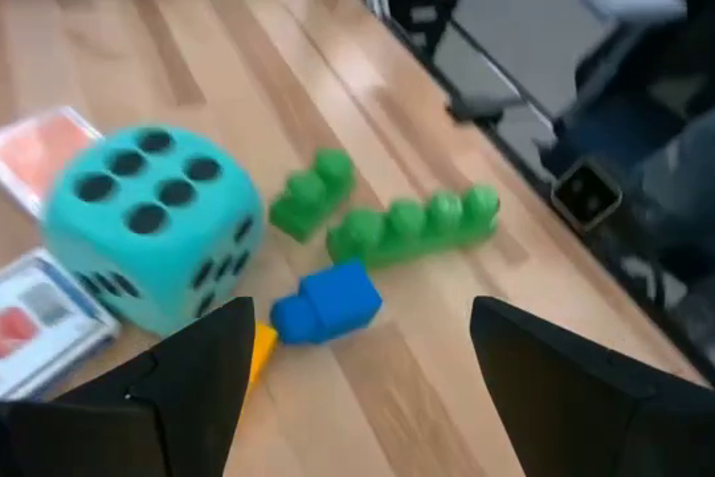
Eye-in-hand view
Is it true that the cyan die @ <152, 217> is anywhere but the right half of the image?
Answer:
yes
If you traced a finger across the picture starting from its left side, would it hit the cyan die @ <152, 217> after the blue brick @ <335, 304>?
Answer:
no
